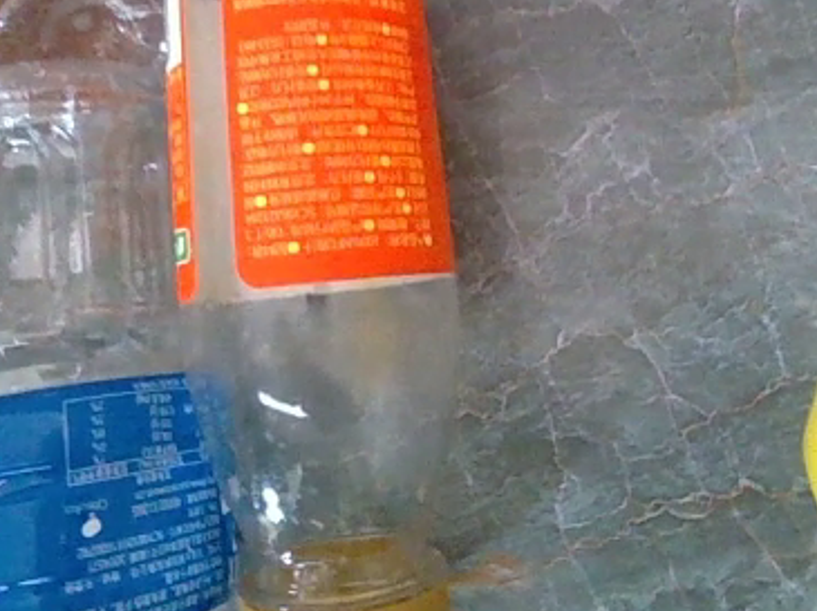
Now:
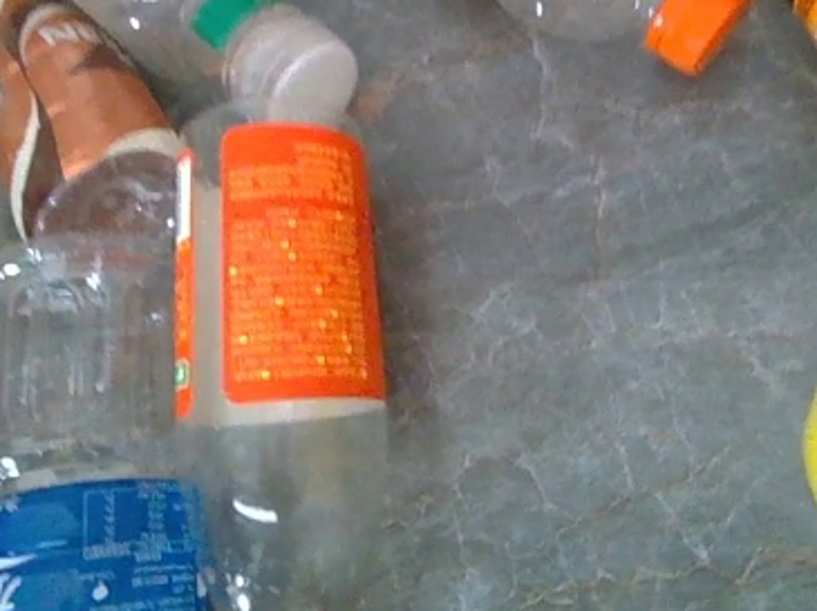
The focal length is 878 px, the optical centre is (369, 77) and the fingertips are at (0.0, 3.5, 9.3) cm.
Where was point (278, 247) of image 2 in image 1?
[303, 73]
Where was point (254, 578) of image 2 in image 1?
[290, 487]
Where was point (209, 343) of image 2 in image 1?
[214, 207]
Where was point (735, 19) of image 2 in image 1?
out of view
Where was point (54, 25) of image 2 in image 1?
out of view
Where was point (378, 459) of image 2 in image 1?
[447, 344]
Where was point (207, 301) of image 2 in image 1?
[208, 150]
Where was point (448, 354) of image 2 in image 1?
[532, 206]
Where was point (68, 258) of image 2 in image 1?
[26, 97]
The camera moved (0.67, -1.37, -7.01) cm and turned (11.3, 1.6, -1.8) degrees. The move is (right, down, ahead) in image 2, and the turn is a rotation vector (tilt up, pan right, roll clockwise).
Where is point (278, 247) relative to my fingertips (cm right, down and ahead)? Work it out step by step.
Same point in image 1: (303, 73)
Lens distortion: small
Without the rotation = (303, 73) rotated by (-11.3, -1.6, 1.8) degrees = (274, 246)
Parallax in x = 274 - 278 = -4 px, too small to triangulate
Depth: about 23.4 cm
Right of the camera = (x - centre x) * depth / focal length = (278 - 369) * 23.4 / 878 = -2.4 cm
Down from the camera = (y - centre y) * depth / focal length = (247 - 77) * 23.4 / 878 = 4.5 cm
Offset = (right, down, depth) - fingertips = (-2.4, 4.5, 23.4) - (0.0, 3.5, 9.3) = (-2.4, 1.0, 14.1) cm
Would the fingertips close on that exact spot? no
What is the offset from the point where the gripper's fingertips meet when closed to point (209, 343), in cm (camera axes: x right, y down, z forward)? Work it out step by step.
Same point in image 1: (214, 207)
Lens distortion: small
Without the rotation = (214, 207) rotated by (-11.3, -1.6, 1.8) degrees = (173, 387)
Parallax in y = 387 - 343 = 44 px
Pixels from centre = 387 - 77 = 310 px
Depth = (focal length * move down - pixels from centre * move ahead) / parallax = (878 * (-1.37) - 310 * (-7.01)) / 44 = (-1202.86 - (-2173.1)) / 44 = 970.24 / 44 = 22.1 cm
Right of the camera = (x - centre x) * depth / focal length = (209 - 369) * 22.1 / 878 = -4.0 cm
Down from the camera = (y - centre y) * depth / focal length = (343 - 77) * 22.1 / 878 = 6.7 cm
Offset = (right, down, depth) - fingertips = (-4.0, 6.7, 22.1) - (0.0, 3.5, 9.3) = (-4.0, 3.2, 12.8) cm
Would the fingertips close on that exact spot? no
